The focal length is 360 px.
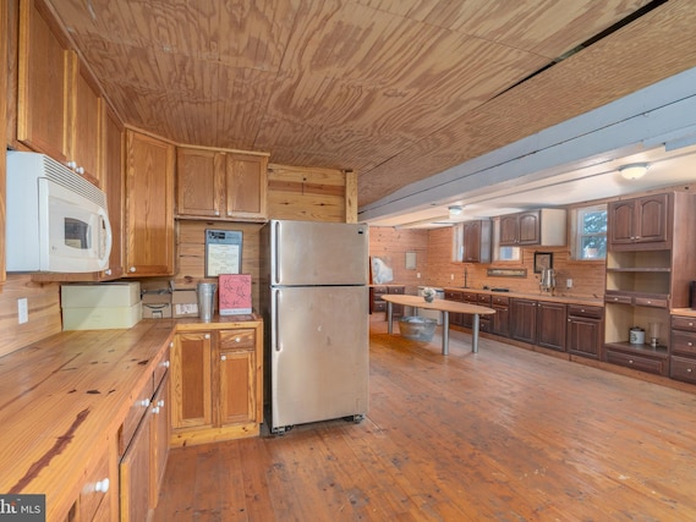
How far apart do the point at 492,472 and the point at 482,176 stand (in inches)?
103

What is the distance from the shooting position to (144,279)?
3.05m

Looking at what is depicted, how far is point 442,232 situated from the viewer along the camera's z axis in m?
8.83

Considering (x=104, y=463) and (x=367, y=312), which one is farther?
(x=367, y=312)

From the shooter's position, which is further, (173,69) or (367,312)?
(367,312)

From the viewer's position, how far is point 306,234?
2.85m

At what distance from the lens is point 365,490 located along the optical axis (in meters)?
2.15

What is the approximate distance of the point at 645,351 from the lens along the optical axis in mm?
4206

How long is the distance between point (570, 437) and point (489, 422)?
59 cm

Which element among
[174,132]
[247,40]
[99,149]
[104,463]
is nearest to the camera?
[104,463]

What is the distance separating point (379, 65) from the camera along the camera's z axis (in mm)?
1742

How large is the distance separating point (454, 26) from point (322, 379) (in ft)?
8.19

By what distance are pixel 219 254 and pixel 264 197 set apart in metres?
0.66

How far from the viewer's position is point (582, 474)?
2.30m

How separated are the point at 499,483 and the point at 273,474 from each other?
1.42m

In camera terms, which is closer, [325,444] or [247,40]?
[247,40]

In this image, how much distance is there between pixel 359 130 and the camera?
2.57 m

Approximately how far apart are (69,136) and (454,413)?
3337 millimetres

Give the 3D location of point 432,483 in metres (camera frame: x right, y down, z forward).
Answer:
(0.52, 1.38, 2.22)

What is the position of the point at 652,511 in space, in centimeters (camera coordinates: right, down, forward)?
(167, 137, 195)

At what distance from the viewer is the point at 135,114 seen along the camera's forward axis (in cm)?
235

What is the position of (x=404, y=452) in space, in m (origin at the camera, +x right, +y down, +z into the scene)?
(0.41, 1.38, 2.58)

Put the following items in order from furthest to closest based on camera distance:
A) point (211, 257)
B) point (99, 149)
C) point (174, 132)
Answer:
point (211, 257)
point (174, 132)
point (99, 149)
